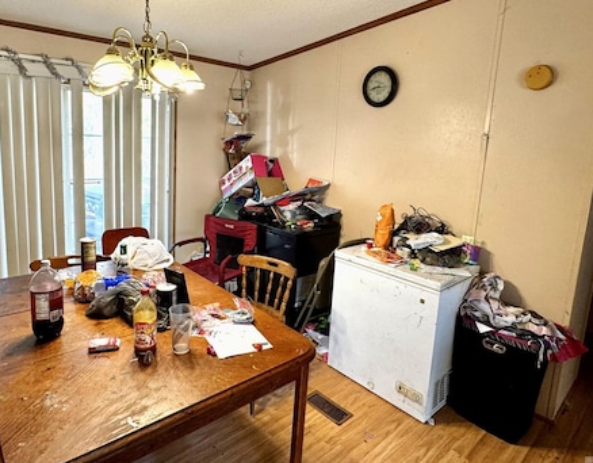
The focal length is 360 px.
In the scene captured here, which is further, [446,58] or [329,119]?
[329,119]

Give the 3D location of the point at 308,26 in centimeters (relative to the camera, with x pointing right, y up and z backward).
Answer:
(9, 159, -262)

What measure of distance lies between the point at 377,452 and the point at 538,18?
7.85ft

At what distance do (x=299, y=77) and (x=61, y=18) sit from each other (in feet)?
6.26

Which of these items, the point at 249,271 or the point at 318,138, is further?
the point at 318,138

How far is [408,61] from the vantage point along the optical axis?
94.5 inches

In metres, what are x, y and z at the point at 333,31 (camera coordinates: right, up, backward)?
(0.30, 1.62, -2.75)

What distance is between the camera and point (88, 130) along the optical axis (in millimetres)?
2891

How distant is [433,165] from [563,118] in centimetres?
74

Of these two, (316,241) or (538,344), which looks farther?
(316,241)

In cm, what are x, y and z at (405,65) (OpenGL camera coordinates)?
(77, 117, -242)

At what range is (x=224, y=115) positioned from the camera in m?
3.72

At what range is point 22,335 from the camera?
1.39 meters

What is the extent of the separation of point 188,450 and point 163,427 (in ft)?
3.26

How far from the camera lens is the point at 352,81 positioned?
278 centimetres

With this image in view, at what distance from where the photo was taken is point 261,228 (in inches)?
119

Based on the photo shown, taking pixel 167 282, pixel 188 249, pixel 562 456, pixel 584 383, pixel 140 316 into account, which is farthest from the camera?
pixel 188 249

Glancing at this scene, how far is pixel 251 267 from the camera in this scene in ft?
7.66

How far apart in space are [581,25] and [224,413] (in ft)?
7.69

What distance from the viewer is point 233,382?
3.89ft

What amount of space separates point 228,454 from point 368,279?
1160 mm

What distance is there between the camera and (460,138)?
2220mm

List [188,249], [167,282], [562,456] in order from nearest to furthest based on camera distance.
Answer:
[167,282] < [562,456] < [188,249]
